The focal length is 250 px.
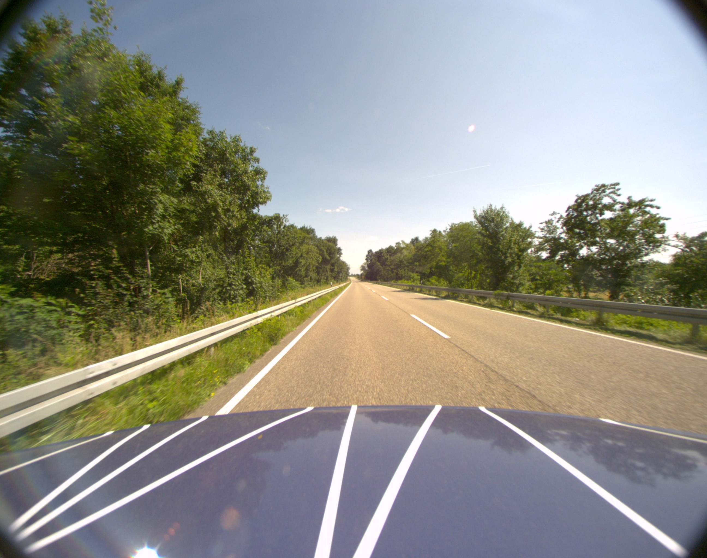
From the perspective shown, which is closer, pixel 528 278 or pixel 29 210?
pixel 29 210

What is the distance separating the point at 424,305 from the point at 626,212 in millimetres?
9663

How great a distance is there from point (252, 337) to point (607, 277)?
16105mm

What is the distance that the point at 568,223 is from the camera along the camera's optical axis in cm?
1335

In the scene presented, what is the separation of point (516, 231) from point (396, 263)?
49.5 metres

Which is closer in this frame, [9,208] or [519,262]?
[9,208]

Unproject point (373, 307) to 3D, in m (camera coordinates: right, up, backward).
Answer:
(1.03, -1.46, -14.15)

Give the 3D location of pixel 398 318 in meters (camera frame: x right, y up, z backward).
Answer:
(1.76, -1.50, -10.07)

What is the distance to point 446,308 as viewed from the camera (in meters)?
13.1

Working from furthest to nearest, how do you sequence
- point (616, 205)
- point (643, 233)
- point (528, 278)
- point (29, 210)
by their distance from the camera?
point (528, 278), point (616, 205), point (643, 233), point (29, 210)

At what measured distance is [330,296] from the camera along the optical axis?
2094 cm

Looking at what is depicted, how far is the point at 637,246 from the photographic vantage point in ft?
36.4

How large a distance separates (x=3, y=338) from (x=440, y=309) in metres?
13.5

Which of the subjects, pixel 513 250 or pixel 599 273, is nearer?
pixel 599 273

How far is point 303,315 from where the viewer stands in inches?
398

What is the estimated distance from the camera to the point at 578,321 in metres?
9.72

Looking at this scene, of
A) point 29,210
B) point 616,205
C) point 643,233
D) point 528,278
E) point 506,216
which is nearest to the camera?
point 29,210

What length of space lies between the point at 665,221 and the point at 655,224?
4.50 feet

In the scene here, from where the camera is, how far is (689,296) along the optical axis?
11.3 meters

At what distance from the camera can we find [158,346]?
5834mm

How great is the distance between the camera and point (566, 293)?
55.6ft

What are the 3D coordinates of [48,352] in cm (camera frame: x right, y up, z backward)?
(-598, -139, -484)

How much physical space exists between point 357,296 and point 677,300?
1884 centimetres
